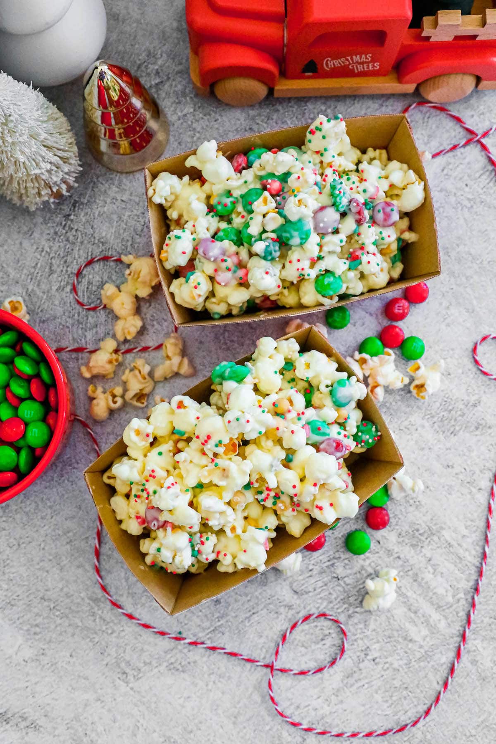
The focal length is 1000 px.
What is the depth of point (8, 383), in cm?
48.8
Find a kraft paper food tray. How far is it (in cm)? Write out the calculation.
Pixel: (282, 545)
Endpoints: (126, 563), (385, 425)
Span in pixels = √((385 - 126)² + (563 - 425)²) = 293 px
Real span ≈ 13.8 cm
Distance = focal length × real span / span in pixels = 1000 × 13.8 / 293 = 47.1 cm
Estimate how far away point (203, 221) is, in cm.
47.6
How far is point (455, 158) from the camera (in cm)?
53.5
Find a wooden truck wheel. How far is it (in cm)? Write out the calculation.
Pixel: (447, 87)
Endpoints: (420, 92), (476, 81)
Span in pixels = √((476 - 420)² + (92 - 81)²) = 57 px
Real span ≈ 3.0 cm
Distance = focal length × real span / span in pixels = 1000 × 3.0 / 57 = 52.6 cm
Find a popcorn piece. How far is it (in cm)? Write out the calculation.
Pixel: (377, 372)
Endpoints: (353, 355), (401, 387)
Span in pixels = √((401 - 353)² + (387 - 355)²) = 58 px
Real span ≈ 3.0 cm
Distance = focal length × real span / span in pixels = 1000 × 3.0 / 58 = 51.7 cm
